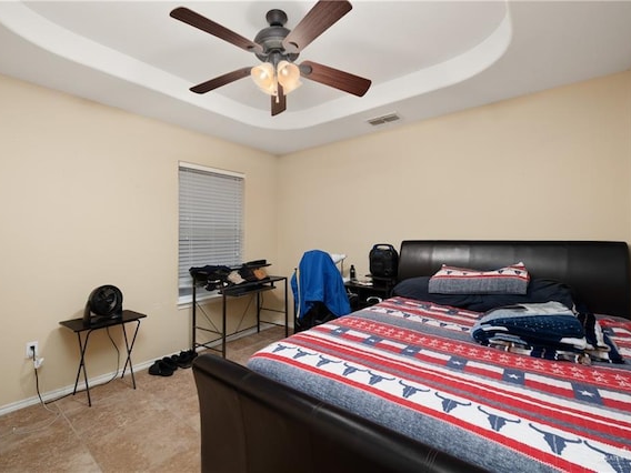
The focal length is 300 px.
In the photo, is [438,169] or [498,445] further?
[438,169]

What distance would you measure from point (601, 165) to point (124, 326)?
4205 millimetres

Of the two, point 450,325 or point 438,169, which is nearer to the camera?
point 450,325

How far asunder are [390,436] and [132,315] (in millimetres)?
2577

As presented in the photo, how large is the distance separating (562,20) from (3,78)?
3.69 meters

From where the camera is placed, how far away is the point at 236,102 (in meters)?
3.07

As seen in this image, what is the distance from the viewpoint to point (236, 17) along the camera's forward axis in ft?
6.27

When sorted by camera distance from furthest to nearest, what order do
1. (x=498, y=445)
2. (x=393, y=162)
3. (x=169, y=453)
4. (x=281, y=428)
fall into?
(x=393, y=162) > (x=169, y=453) > (x=281, y=428) > (x=498, y=445)

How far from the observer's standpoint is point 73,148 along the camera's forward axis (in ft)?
8.09

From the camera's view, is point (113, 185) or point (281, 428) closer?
point (281, 428)

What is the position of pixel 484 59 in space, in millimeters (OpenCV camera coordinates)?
(1222, -1284, 2241)

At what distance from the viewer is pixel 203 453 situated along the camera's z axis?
1393 mm

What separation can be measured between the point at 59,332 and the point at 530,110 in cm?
433

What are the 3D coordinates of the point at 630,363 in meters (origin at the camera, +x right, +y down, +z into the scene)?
(1.32, 0.54, 1.33)

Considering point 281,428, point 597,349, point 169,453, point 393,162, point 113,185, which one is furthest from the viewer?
point 393,162

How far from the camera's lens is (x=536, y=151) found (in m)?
2.59

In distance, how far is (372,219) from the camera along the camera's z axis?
3518mm

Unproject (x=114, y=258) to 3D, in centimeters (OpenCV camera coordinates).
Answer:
(-186, 20, 273)

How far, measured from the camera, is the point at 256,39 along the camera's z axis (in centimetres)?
185

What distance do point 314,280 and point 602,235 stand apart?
2239 millimetres

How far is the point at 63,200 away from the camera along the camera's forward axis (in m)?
2.41

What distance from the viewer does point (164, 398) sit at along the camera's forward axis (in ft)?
7.81

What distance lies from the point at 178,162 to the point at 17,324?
1.94 metres
